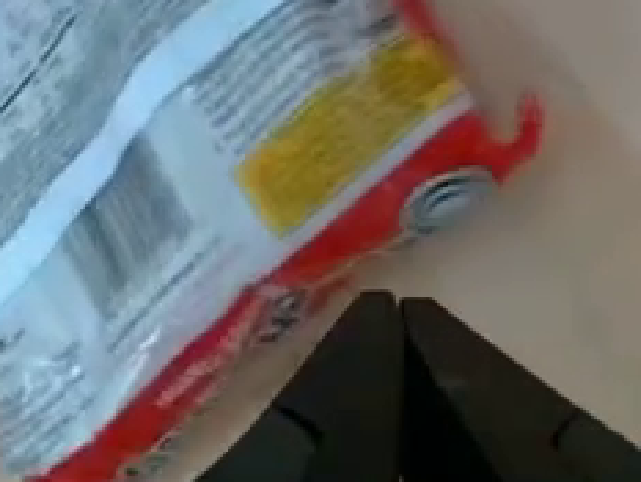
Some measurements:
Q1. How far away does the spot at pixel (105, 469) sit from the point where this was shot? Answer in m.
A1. Around 0.170 m.

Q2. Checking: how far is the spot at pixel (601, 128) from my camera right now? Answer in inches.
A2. Estimated at 6.1 in.

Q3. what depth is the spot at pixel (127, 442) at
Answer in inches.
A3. It's 6.5 in away.

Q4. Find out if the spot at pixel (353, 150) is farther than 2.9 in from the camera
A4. yep

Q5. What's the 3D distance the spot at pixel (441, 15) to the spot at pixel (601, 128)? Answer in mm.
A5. 36 mm or so.

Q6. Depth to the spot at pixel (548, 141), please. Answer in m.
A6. Its depth is about 0.159 m.

